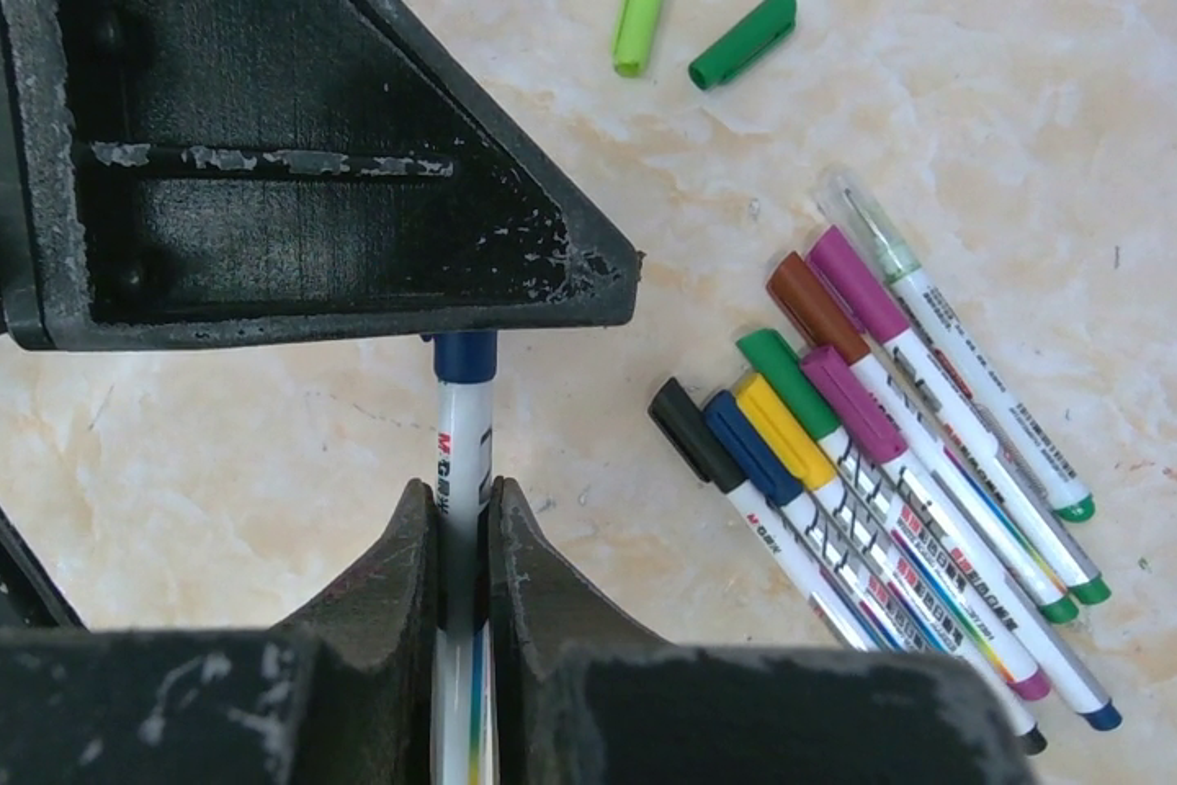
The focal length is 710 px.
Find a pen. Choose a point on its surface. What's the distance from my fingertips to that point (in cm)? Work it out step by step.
Where the fingertips would meet: at (472, 495), depth ≈ 14.9 cm
Pen: at (849, 205), depth ≈ 23.7 cm
Ahead = object depth - fingertip depth = 23.7 - 14.9 = 8.8 cm
Right of the fingertips ≈ 12.5 cm
Down from the fingertips ≈ -8.5 cm
Straight-line distance = √(ahead² + right² + down²) = √(8.8² + 12.5² + (-8.5)²) = 17.5 cm
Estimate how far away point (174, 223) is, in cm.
9.0
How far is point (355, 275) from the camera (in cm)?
9.9
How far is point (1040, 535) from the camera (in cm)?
21.6
